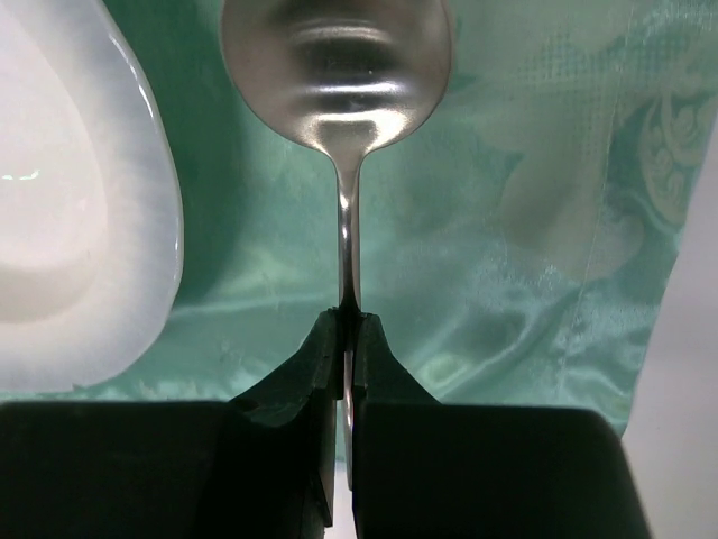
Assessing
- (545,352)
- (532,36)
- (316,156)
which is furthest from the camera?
(545,352)

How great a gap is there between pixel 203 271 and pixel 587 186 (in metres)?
0.155

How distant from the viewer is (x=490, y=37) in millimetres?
133

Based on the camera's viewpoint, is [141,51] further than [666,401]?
No

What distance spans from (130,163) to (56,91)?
0.176 ft

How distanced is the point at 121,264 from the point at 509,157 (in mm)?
142

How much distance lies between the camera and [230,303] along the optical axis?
0.644 feet

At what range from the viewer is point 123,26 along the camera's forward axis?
0.148 meters

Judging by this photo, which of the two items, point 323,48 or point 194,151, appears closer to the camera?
point 323,48

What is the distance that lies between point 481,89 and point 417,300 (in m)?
0.084

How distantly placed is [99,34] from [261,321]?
0.122 meters

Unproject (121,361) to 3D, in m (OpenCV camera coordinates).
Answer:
(-0.098, 0.038, 0.173)

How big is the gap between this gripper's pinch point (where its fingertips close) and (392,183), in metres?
0.052

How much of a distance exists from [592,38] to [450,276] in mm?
92

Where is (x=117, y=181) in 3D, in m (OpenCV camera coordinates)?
(-0.082, -0.028, 0.142)

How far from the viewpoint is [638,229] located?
0.508 ft

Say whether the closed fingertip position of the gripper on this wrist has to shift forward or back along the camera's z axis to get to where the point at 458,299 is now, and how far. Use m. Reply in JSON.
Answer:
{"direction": "forward", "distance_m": 0.030}

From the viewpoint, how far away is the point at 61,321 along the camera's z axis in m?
0.180

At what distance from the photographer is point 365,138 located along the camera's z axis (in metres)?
0.108

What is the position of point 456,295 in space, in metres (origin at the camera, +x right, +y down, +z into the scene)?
(0.035, 0.012, 0.179)

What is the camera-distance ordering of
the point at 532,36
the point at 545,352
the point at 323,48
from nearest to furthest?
1. the point at 323,48
2. the point at 532,36
3. the point at 545,352

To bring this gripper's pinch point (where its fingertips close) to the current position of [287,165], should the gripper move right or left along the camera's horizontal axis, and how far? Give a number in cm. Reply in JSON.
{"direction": "left", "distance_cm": 2.4}

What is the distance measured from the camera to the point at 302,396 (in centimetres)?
7.9

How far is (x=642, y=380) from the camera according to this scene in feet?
0.615

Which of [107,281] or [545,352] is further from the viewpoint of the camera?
[545,352]

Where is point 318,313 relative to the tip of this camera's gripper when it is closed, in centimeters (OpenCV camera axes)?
(-1.6, 0.2, 4.4)

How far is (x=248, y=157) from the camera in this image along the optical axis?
0.163m
